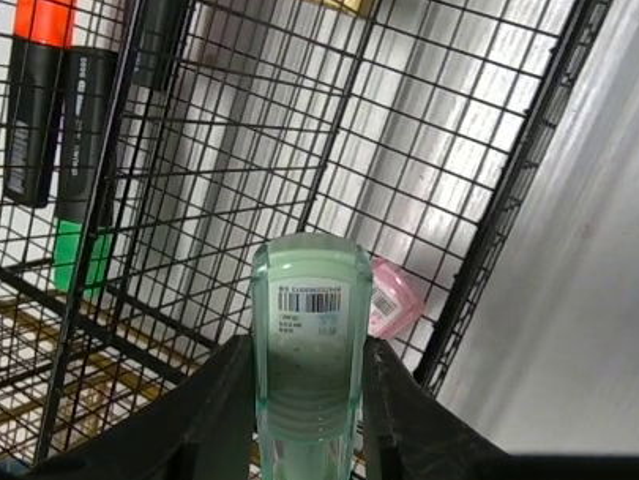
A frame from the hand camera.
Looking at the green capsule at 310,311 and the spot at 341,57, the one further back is the spot at 341,57.
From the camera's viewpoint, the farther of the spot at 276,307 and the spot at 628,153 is the spot at 628,153.
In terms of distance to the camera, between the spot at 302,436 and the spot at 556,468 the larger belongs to the spot at 302,436.
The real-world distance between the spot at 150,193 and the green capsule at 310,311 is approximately 7.3 inches.
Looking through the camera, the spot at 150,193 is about 11.5 inches away.
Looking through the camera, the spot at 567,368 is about 9.6 inches away.
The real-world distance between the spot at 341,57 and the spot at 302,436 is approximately 6.8 inches.
